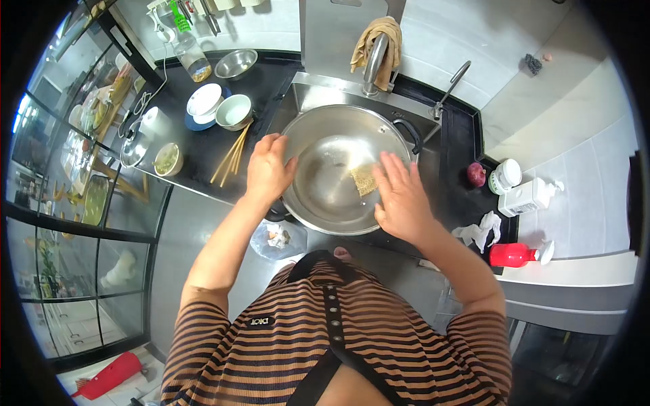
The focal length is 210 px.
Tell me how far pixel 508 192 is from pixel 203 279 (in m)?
0.841

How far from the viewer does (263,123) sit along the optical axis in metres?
0.600

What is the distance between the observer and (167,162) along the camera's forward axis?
1.719 feet

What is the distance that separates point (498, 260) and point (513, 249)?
65 millimetres

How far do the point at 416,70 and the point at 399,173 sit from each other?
505 millimetres

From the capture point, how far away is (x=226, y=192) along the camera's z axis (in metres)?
0.576

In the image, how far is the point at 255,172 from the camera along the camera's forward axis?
1.030 ft

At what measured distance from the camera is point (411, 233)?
0.971ft

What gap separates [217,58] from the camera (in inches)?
25.14

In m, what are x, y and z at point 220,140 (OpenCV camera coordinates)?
(-0.334, -0.201, 0.583)

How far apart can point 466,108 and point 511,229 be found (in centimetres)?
47.8

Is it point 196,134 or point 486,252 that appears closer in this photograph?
point 486,252

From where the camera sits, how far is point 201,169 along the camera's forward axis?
574 millimetres

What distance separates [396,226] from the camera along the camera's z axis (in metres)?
0.312

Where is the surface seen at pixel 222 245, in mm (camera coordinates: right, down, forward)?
(-151, 61, 278)

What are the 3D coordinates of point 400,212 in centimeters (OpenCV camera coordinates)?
(11.4, 1.3, 30.4)

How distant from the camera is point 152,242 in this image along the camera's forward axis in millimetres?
1164

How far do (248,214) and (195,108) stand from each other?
566 millimetres

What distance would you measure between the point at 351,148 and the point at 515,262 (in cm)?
57.9
